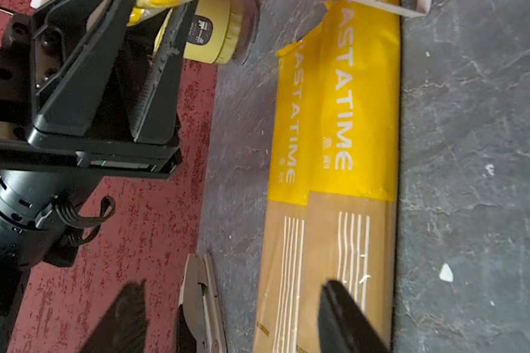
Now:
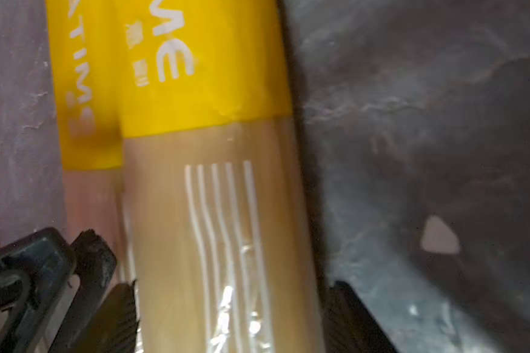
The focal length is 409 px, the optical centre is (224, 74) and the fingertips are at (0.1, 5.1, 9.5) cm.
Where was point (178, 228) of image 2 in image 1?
[330, 239]
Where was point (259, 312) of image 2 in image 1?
[361, 286]
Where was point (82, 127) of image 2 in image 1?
[287, 178]
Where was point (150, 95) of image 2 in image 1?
[328, 173]
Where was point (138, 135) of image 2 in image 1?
[318, 191]
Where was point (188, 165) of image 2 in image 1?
[341, 211]
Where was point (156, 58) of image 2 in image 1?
[335, 157]
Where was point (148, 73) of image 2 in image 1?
[330, 163]
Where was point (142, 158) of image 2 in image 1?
[318, 203]
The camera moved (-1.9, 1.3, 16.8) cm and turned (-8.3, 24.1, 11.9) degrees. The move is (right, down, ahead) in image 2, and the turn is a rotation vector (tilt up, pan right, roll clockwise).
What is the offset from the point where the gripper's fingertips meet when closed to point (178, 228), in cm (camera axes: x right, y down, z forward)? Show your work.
In image 1: (330, 239)
Lens distortion: small, but non-square pixels can throw off triangulation
Depth by eye ≈ 13.5 cm
Right of the camera ≈ -1.5 cm
Down from the camera ≈ 4.8 cm
From the fingertips = (right, down, depth) - fingertips = (-1.5, 4.8, 13.5) - (0.1, 5.1, 9.5) = (-1.6, -0.3, 4.0) cm
If I closed now, would that point be between the fingertips? no
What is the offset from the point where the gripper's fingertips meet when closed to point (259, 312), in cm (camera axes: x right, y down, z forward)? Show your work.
In image 1: (361, 286)
Lens distortion: small, but non-square pixels can throw off triangulation
Depth by eye ≈ 11.4 cm
Right of the camera ≈ 1.0 cm
Down from the camera ≈ 6.2 cm
From the fingertips = (right, down, depth) - fingertips = (1.0, 6.2, 11.4) - (0.1, 5.1, 9.5) = (0.9, 1.1, 1.9) cm
If I closed now, would that point be between the fingertips? no
